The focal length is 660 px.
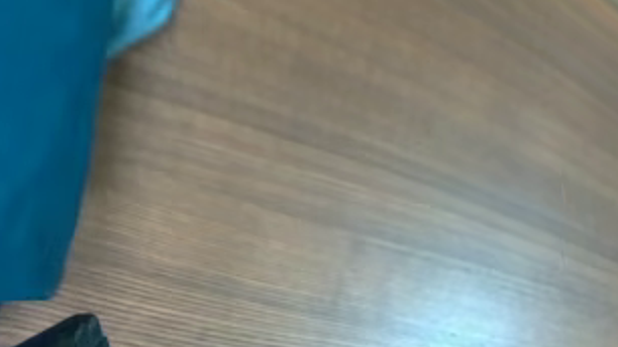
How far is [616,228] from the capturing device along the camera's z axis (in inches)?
21.89

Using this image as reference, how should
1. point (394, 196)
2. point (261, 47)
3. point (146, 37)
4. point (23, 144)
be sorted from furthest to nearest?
point (394, 196), point (261, 47), point (146, 37), point (23, 144)

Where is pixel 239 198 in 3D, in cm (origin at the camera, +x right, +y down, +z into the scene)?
(-3.6, 1.3, 37.9)

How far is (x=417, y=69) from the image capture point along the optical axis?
1.455ft

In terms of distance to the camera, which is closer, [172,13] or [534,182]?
[172,13]

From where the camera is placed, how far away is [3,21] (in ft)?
0.746

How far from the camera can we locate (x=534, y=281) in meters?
0.498

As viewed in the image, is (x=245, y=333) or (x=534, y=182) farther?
(x=534, y=182)

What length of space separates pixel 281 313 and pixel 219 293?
0.132ft

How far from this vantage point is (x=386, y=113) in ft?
1.411

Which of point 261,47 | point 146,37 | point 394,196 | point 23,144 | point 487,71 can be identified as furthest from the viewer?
point 487,71

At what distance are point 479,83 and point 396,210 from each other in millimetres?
121

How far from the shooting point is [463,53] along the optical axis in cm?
46.6

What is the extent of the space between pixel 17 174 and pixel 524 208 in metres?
0.372

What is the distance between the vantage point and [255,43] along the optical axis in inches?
15.16

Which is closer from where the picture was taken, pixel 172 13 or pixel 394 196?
pixel 172 13

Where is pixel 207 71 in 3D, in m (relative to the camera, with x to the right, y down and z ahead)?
(-0.054, -0.056, 0.371)

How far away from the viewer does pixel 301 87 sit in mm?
399

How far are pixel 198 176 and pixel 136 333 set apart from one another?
0.083 m

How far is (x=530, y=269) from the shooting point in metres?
0.497

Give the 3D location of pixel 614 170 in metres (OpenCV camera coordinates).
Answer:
(0.276, -0.001, 0.557)

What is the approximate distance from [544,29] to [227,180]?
29.9 cm

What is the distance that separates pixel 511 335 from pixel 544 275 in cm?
5.7
